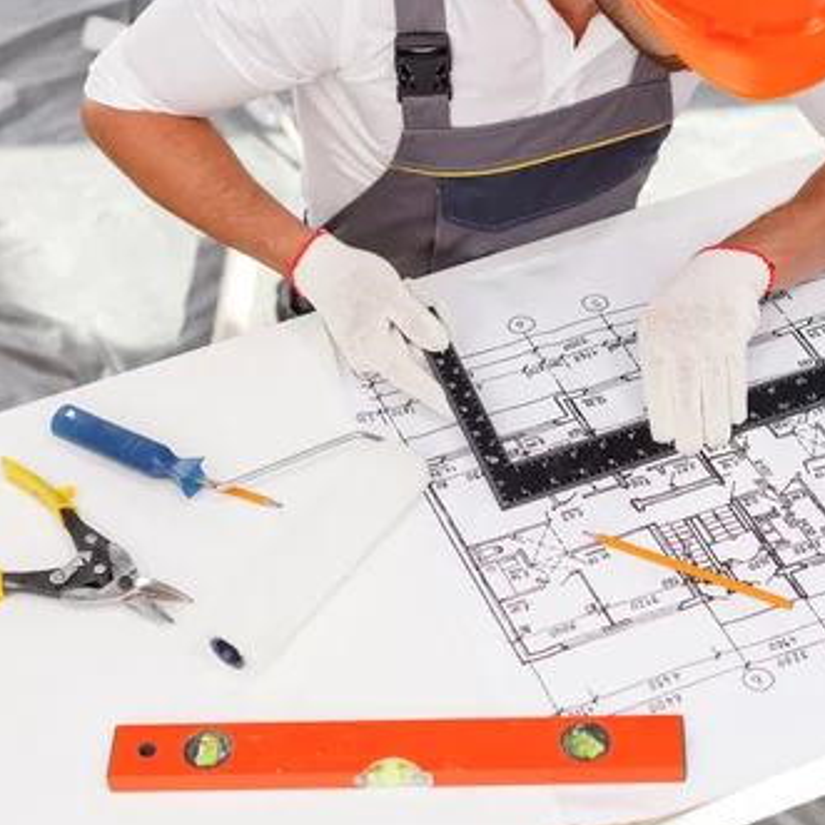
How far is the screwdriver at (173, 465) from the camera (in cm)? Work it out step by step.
Edges: (59, 408), (276, 507)
True span across the view ≈ 28.1 cm
Span in the image = √((276 − 59)² + (507 − 408)²) = 239 px
Focal length ≈ 1520 px
Depth = focal length × true span ÷ span in the image = 1520 × 28.1 ÷ 239 = 178.7 cm
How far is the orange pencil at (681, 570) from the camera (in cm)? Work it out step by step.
Edges: (593, 536), (792, 606)
True span across the view ≈ 23.6 cm
Span in the image = √((792 − 593)² + (606 − 536)²) = 211 px
Depth = focal length × true span ÷ span in the image = 1520 × 23.6 ÷ 211 = 170.0 cm
